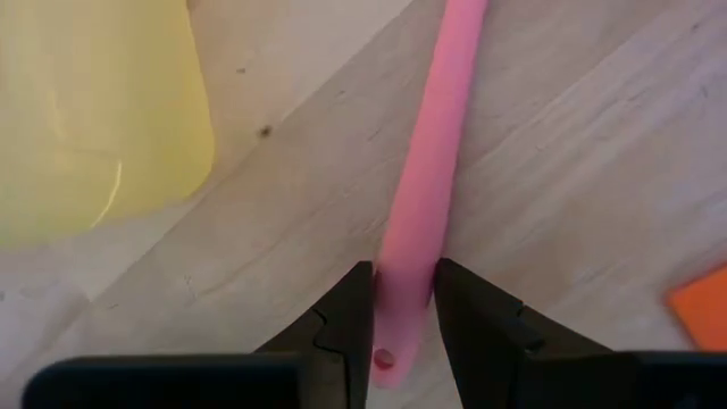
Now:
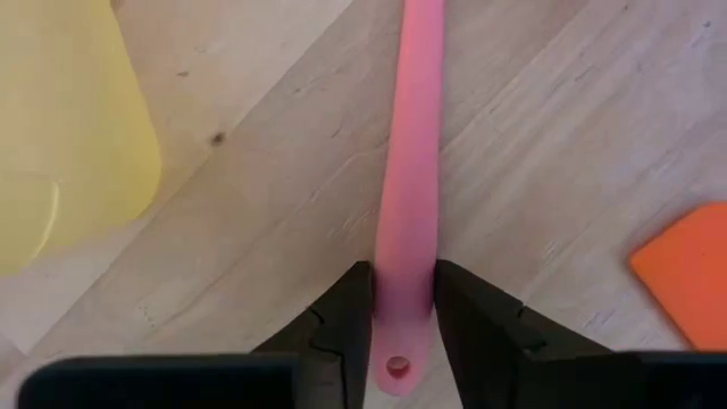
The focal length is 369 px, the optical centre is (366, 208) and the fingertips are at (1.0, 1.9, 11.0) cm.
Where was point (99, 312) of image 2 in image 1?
[151, 276]
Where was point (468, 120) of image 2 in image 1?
[506, 134]
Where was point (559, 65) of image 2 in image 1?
[612, 84]
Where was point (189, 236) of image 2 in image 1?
[231, 218]
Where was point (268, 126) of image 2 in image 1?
[311, 124]
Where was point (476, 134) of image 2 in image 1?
[513, 149]
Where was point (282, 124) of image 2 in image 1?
[324, 123]
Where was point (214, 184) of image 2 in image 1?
[257, 173]
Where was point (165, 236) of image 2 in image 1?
[211, 216]
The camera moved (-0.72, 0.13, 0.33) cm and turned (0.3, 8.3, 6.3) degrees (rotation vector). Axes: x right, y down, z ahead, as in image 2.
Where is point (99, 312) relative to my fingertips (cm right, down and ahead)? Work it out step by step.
Match in image 1: (151, 276)
Lens distortion: small
With the camera's turn undone = (151, 276) rotated by (-0.3, -8.3, -6.3) degrees = (82, 314)
Shift in x = 82 - 99 = -17 px
Pixels from centre = 82 - 366 = -284 px
Depth = (focal length * move right - pixels from centre * move ahead) / shift = (369 * (-0.72) - (-284) * 0.33) / (-17) = (-265.68 - (-93.72)) / (-17) = -171.96 / (-17) = 10.1 cm
Right of the camera = (x - centre x) * depth / focal length = (99 - 366) * 10.1 / 369 = -7.3 cm
Down from the camera = (y - centre y) * depth / focal length = (312 - 208) * 10.1 / 369 = 2.8 cm
Offset = (right, down, depth) - fingertips = (-7.3, 2.8, 10.1) - (1.0, 1.9, 11.0) = (-8.3, 0.9, -0.9) cm
Would closing now pinch that exact spot? no
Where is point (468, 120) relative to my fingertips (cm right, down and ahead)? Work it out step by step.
Match in image 1: (506, 134)
Lens distortion: small
With the camera's turn undone = (506, 134) rotated by (-0.3, -8.3, -6.3) degrees = (439, 128)
Shift in x = 439 - 468 = -29 px
Pixels from centre = 439 - 366 = 73 px
Depth = (focal length * move right - pixels from centre * move ahead) / shift = (369 * (-0.72) - 73 * 0.33) / (-29) = (-265.68 - 24.09) / (-29) = -289.77 / (-29) = 10.0 cm
Right of the camera = (x - centre x) * depth / focal length = (468 - 366) * 10.0 / 369 = 2.8 cm
Down from the camera = (y - centre y) * depth / focal length = (120 - 208) * 10.0 / 369 = -2.4 cm
Offset = (right, down, depth) - fingertips = (2.8, -2.4, 10.0) - (1.0, 1.9, 11.0) = (1.8, -4.3, -1.0) cm
Would closing now pinch that exact spot? no
